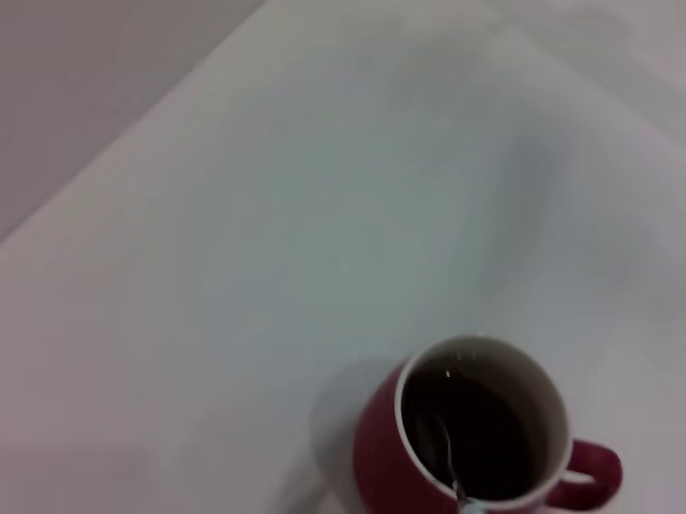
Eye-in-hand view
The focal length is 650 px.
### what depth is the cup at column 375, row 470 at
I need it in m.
0.298m

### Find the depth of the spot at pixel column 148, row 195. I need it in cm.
42.5cm

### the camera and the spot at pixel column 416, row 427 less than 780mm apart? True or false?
True

